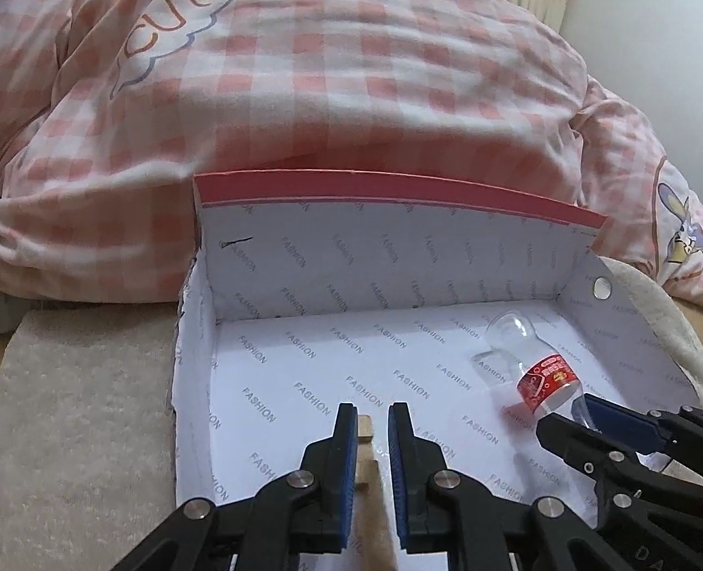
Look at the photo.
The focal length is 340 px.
**Question:** Estimate the camera's range to the rigid wooden clip at pixel (375,513).
[A] 5.4 centimetres [B] 11.2 centimetres
**Answer:** B

**Question:** Please report the distance between the lens and pixel (571,65).
[A] 21.8 centimetres [B] 13.7 centimetres
**Answer:** A

**Question:** How far are the rigid wooden clip at pixel (375,513) and pixel (642,211) from each other?
[A] 44.3 centimetres [B] 68.9 centimetres
**Answer:** A

**Question:** Depth to pixel (593,507), please.
[A] 22.5 centimetres [B] 6.2 centimetres [C] 43.1 centimetres [D] 11.8 centimetres
**Answer:** D

**Question:** farther from camera: pixel (357,493) or pixel (616,359)?
[A] pixel (357,493) [B] pixel (616,359)
**Answer:** B

